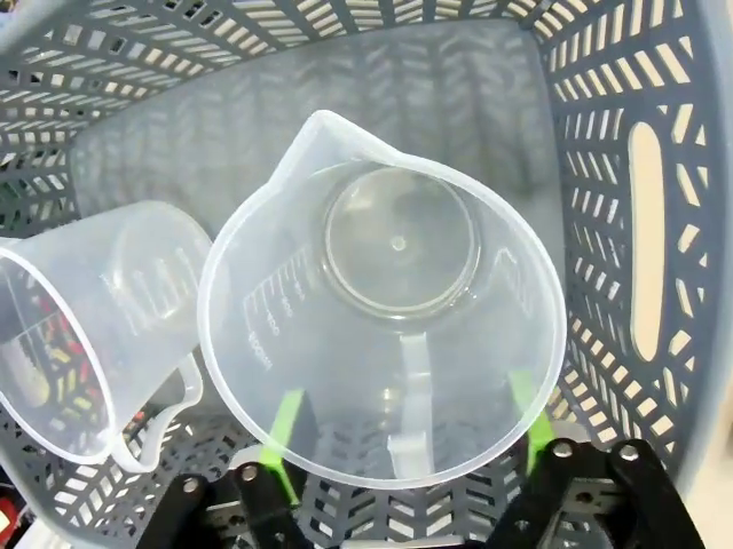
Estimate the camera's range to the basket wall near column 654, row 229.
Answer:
around 0.113 metres
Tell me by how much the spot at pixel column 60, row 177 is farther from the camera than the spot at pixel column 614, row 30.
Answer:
around 0.104 metres
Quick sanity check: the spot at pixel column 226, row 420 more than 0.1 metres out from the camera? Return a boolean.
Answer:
true
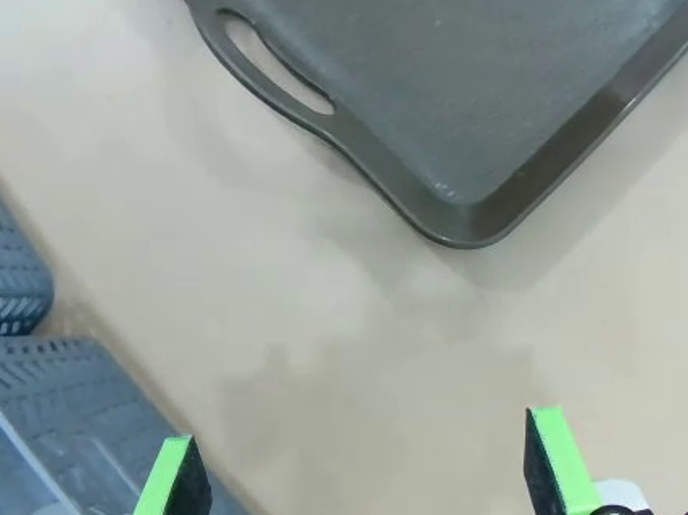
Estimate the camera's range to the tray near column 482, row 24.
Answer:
around 0.292 metres
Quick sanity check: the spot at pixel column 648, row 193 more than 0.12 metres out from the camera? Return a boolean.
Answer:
true
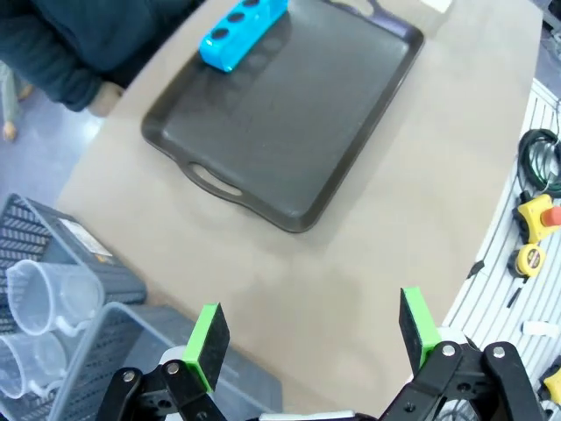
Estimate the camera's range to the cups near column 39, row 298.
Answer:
around 0.377 metres
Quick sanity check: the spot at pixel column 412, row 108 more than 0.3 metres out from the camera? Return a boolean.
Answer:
true
